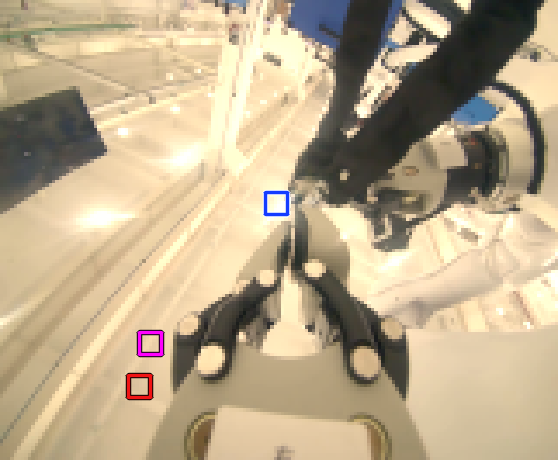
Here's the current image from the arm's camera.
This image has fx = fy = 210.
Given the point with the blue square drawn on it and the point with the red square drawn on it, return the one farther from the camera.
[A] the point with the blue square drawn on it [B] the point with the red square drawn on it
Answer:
A
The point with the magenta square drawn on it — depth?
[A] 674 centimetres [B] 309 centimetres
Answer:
B
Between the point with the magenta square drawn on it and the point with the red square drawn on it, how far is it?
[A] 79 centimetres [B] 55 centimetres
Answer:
B
